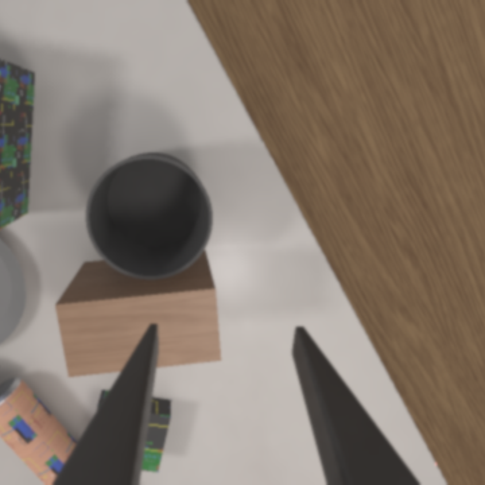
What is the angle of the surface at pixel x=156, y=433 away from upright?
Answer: Approx. 90°
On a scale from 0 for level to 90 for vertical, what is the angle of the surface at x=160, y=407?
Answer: Approx. 89°
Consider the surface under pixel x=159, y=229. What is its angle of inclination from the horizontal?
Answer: Approx. 0°
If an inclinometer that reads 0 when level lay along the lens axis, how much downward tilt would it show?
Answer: Approx. 72°
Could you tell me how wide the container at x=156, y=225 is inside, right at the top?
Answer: Approx. 103 mm
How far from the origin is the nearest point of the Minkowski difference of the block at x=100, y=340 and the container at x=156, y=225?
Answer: Approx. 5 mm
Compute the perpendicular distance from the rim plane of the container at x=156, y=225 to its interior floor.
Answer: Approx. 90 mm
